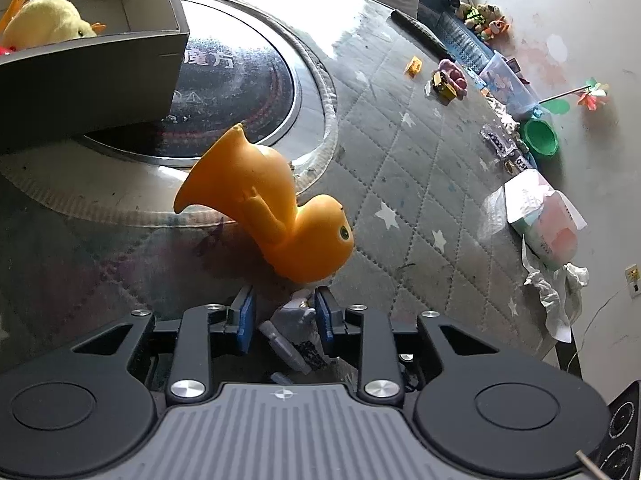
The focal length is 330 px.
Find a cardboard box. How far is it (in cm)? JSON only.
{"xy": [59, 77], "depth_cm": 12.3}
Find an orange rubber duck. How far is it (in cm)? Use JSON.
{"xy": [283, 221], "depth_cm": 15.5}
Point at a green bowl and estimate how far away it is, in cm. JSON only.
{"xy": [540, 136], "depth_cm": 144.5}
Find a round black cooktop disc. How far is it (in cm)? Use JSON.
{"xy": [238, 91], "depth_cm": 25.0}
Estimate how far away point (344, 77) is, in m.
0.325
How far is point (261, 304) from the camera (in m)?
0.170
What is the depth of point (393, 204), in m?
0.255
